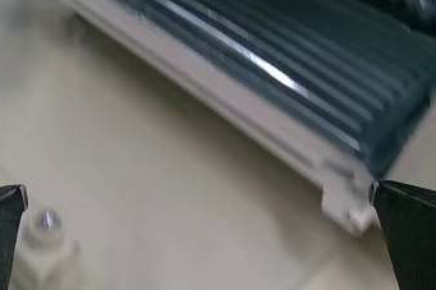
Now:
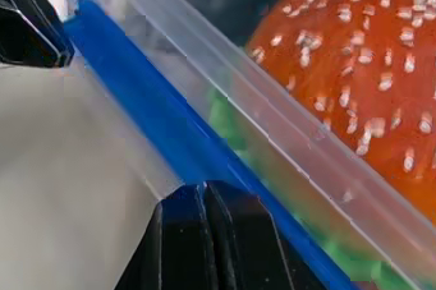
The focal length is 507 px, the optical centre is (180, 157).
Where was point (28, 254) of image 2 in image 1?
out of view
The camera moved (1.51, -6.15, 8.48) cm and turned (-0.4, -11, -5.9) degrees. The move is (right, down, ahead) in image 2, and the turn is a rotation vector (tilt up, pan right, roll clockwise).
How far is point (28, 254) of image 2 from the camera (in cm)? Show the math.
Same point in image 1: out of view, so can't triangulate
Depth by eye ≈ 20.3 cm
